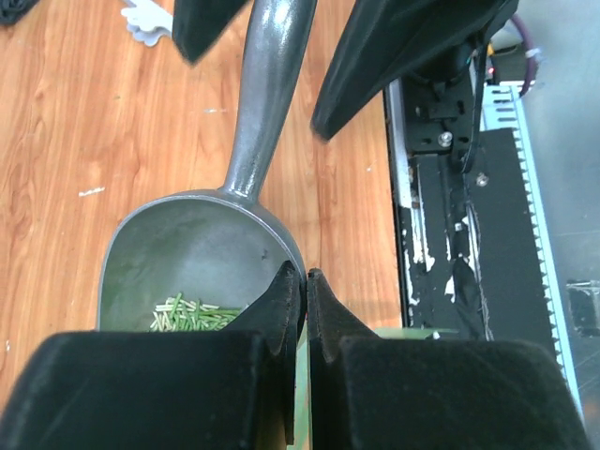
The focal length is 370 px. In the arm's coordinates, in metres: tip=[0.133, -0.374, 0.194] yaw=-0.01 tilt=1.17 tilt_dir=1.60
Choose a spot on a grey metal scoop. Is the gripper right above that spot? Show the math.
Grey metal scoop: at (211, 246)
Where the gripper would land: (322, 310)
Gap right in the image ≈ -0.038 m
Gap up in the image ≈ 0.011 m
Image right, in the arm's axes = (cos(yaw), sin(yaw)) = (cos(-0.01), sin(-0.01)) = (1.000, -0.010)
Image up, in the arm's axes = (-sin(yaw), cos(yaw)) = (0.010, 1.000)
Move = gap right × image right + gap up × image up = -0.038 × (1.000, -0.010) + 0.011 × (0.010, 1.000) = (-0.038, 0.011) m
Goal = tip + move = (0.133, -0.374) + (-0.038, 0.011) = (0.095, -0.363) m
Length of the move = √((-0.038)² + 0.011²) = 0.040 m
Lined up (within 0.02 m)? 0.040 ≥ 0.02, so no
